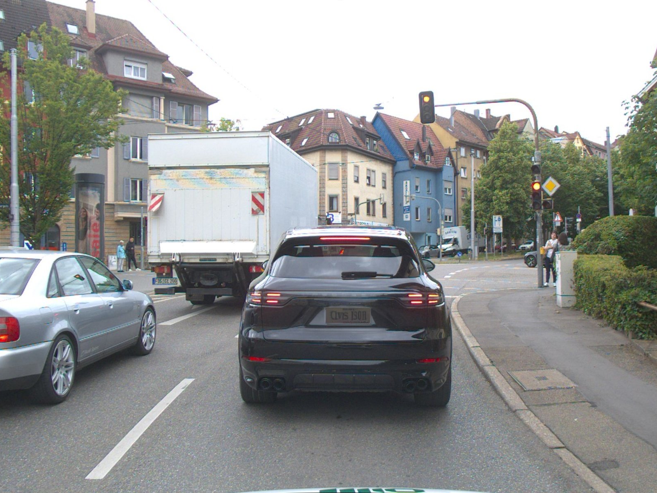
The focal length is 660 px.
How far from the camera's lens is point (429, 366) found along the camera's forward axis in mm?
5561

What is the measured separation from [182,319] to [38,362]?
6.92m

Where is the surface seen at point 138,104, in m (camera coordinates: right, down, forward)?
(-15.49, -11.03, 54.25)

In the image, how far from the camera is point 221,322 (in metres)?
12.5

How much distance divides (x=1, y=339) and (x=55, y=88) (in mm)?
26178

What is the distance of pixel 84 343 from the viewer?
665 centimetres

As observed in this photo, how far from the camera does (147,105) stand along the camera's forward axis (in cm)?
5469

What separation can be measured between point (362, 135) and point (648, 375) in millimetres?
67896

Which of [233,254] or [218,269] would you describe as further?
[218,269]

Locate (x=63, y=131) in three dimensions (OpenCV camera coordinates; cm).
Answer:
(-1119, -462, 2813)

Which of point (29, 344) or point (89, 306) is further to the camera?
point (89, 306)

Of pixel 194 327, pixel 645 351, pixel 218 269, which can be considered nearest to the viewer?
pixel 645 351

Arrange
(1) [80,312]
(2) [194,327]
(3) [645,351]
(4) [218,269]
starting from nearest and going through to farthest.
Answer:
(1) [80,312]
(3) [645,351]
(2) [194,327]
(4) [218,269]

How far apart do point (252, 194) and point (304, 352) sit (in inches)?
311

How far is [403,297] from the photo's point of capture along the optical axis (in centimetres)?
546

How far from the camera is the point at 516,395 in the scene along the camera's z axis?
6.46 m

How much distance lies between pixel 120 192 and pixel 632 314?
159ft

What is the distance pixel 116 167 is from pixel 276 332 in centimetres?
5060

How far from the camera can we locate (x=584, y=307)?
40.4 ft

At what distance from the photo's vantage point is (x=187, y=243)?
13344mm

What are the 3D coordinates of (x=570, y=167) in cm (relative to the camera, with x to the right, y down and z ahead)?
(2737, -850, 7467)

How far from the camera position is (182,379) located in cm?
728
